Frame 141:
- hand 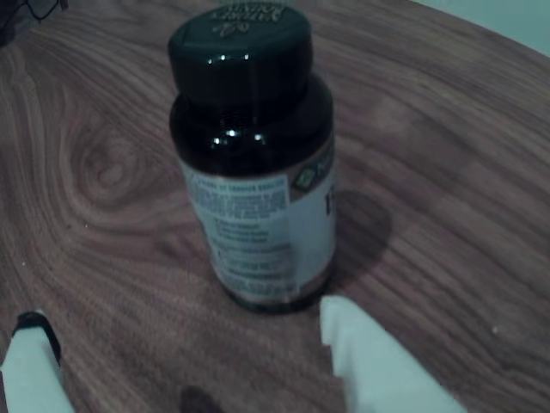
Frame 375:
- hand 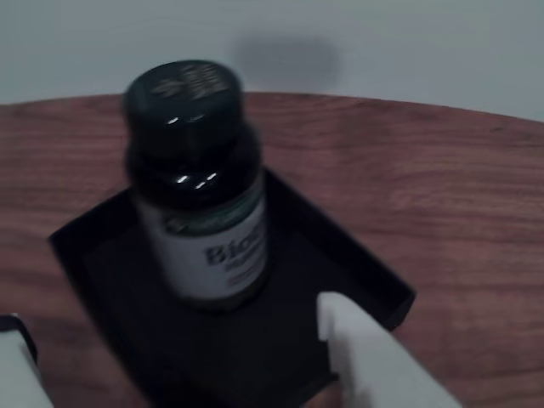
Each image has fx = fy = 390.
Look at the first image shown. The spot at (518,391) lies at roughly 15.9 cm from the camera.
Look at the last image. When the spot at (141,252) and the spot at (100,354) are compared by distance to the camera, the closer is the spot at (100,354).
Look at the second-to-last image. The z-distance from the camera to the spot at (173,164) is 29.9 cm.
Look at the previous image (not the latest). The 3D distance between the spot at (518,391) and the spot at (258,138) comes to 20.0 cm.
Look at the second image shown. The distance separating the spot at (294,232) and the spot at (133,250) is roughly 12.1 cm.
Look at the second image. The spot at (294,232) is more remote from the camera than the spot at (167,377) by 7.0 cm.
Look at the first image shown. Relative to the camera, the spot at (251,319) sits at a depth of 21.4 cm.
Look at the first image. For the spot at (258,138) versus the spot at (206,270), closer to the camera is the spot at (258,138).
